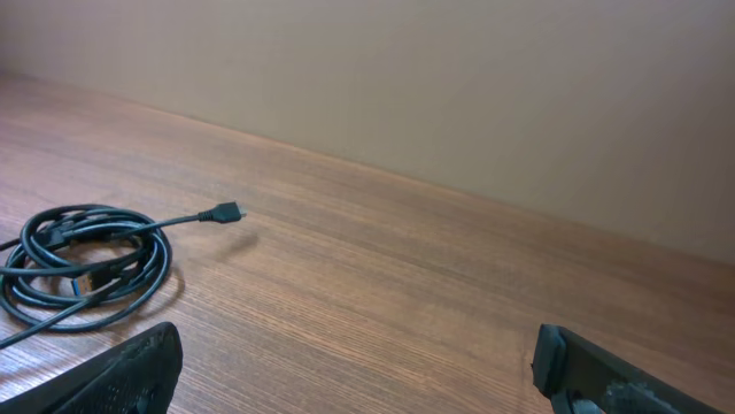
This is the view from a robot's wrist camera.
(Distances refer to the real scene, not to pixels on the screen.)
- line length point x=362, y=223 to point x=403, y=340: 18.6 centimeters.
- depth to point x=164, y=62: 68.7 centimeters.
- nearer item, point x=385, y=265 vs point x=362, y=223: Point x=385, y=265.
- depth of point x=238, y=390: 25.9 centimeters.
